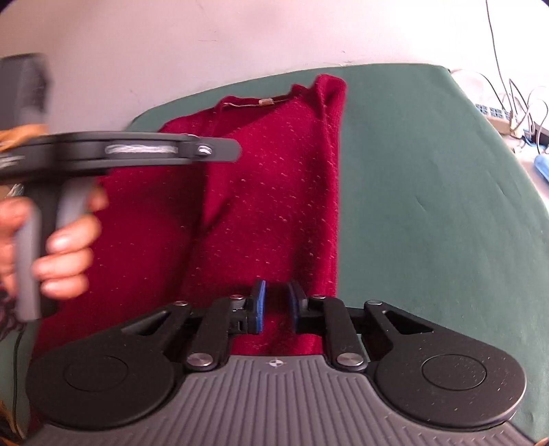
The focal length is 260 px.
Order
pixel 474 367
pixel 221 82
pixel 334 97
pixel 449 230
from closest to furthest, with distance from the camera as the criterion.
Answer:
pixel 474 367, pixel 449 230, pixel 334 97, pixel 221 82

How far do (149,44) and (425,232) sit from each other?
68.4cm

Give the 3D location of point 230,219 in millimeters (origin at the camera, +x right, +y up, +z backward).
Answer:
(-36, 7, -187)

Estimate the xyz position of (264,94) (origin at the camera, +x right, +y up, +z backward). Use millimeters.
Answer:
(-29, 266, -459)

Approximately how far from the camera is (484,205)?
0.185 metres

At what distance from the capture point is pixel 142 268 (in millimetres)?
226

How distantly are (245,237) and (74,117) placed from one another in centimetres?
92.0

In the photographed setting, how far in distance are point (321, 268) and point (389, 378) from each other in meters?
0.115

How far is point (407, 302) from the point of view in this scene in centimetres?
15.8

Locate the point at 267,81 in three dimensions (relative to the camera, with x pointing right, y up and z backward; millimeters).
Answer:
(-25, 333, -512)

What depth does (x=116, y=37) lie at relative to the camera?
417 millimetres

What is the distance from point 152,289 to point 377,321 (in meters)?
0.194

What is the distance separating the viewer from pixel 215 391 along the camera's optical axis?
4.7 centimetres

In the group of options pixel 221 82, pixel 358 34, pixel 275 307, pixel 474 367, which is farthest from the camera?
pixel 221 82

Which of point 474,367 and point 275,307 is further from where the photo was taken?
point 275,307

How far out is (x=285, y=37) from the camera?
430 mm

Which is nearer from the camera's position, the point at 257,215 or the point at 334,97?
the point at 257,215

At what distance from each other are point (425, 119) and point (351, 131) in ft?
0.371

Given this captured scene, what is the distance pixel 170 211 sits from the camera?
0.878ft

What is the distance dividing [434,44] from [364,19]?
0.161m

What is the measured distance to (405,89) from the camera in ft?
1.169

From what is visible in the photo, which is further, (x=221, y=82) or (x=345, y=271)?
(x=221, y=82)

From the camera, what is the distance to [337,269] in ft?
0.621
